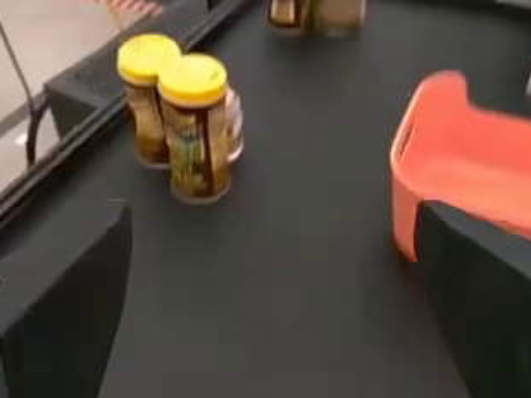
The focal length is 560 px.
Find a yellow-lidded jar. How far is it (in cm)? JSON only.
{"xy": [192, 78], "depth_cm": 39.8}
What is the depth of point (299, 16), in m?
0.646
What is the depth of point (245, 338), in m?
0.356
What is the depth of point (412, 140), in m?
0.426
